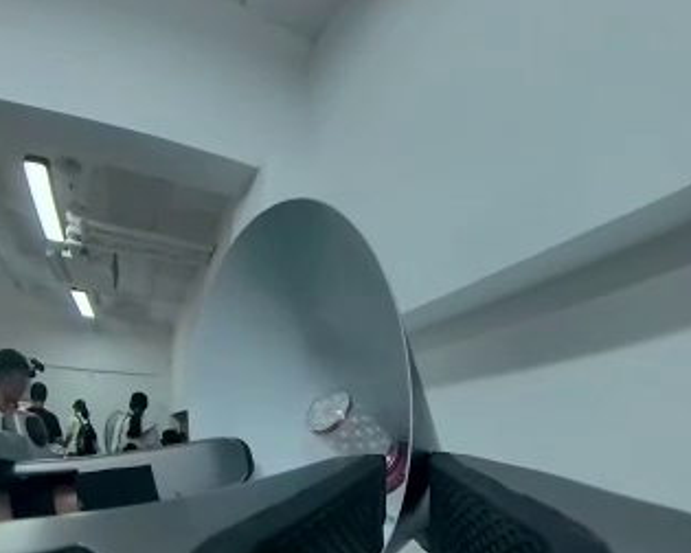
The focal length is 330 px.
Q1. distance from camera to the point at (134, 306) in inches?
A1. 192.6 inches

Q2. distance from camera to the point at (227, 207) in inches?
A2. 115.5 inches

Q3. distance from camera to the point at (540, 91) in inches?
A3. 17.8 inches

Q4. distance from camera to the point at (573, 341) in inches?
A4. 19.0 inches

